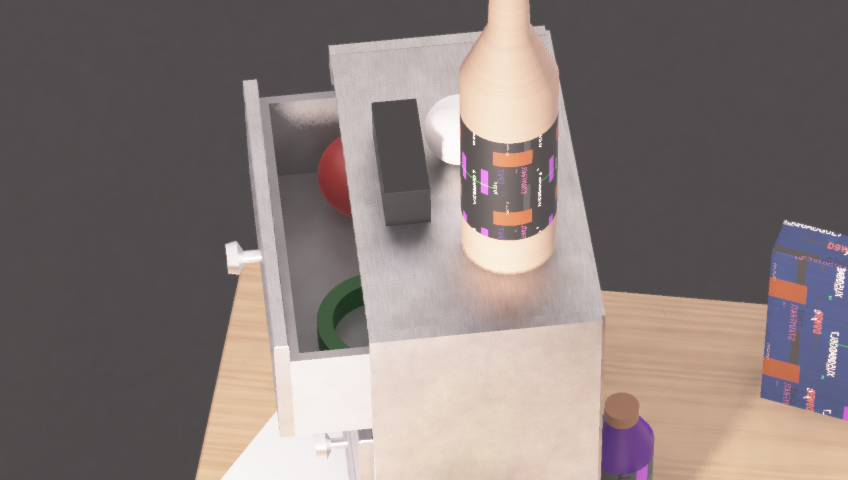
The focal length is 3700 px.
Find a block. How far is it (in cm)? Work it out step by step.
Position in the image: (401, 162)
Edge pixels: (377, 165), (425, 158)
Size in the image = sqrt((425 - 377)^2 + (165 - 158)^2) = 49 px
True size: about 3.9 cm
Distance = focal length * true size / size in the image = 3700 * 3.9 / 49 = 294.5 cm
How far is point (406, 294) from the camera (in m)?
2.905
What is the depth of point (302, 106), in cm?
310.3
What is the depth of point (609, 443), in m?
3.157
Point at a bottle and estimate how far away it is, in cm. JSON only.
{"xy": [625, 440], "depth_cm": 315.4}
